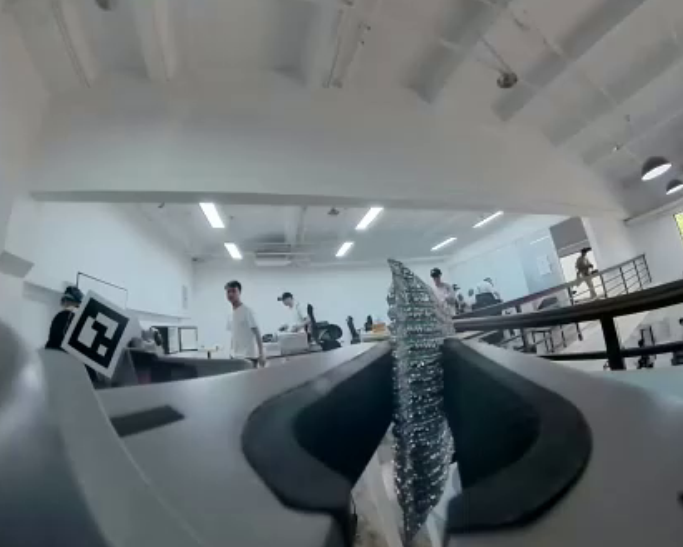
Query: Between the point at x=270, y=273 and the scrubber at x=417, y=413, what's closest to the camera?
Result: scrubber at x=417, y=413
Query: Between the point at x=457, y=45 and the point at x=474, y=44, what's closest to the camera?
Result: point at x=457, y=45
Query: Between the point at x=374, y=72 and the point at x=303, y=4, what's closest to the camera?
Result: point at x=303, y=4
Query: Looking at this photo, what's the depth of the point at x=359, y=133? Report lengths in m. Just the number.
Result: 2.26
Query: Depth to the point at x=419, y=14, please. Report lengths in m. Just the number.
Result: 1.51
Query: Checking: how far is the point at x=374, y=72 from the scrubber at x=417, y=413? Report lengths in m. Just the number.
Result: 3.13
